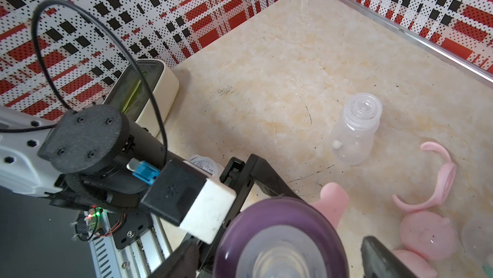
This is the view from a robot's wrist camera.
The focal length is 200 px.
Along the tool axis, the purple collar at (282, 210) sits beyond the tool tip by 11 mm.
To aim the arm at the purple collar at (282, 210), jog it 2 mm to the right and 16 mm up.
